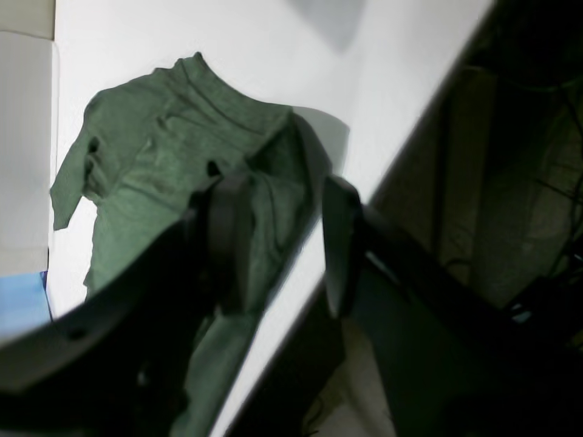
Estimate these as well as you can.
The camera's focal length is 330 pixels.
Input: I'm wondering how far the spot at [78, 218] is from the spot at [272, 319]. Answer in cm.
Output: about 53.7 cm
Input: If I'm looking through this camera, how far away is the spot at [240, 116] (cm)?
Output: about 21.4 cm
Input: Looking at this photo, is the spot at [78, 218] or the spot at [208, 246] farther from where the picture was taken?
Output: the spot at [78, 218]
